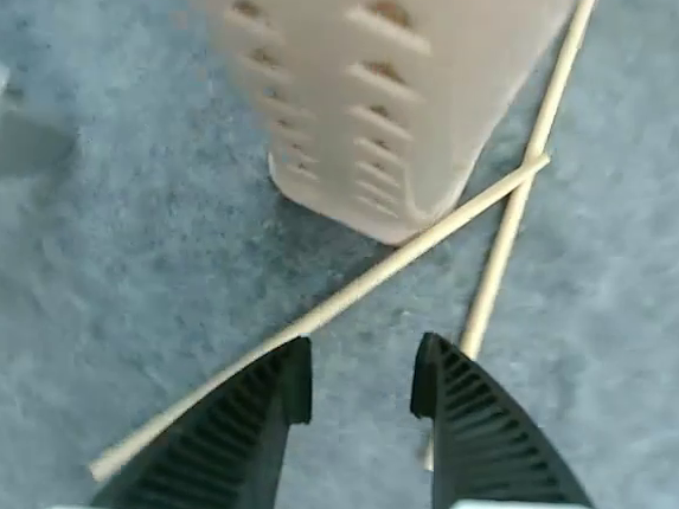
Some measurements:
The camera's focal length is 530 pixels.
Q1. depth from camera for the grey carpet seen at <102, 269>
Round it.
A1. 9 inches

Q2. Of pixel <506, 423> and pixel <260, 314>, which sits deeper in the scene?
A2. pixel <260, 314>

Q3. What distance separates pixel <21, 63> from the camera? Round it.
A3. 10 inches

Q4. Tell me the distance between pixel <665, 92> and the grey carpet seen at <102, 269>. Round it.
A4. 10 inches

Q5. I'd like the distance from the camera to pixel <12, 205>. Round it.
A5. 9 inches

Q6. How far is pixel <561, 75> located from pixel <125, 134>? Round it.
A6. 7 inches

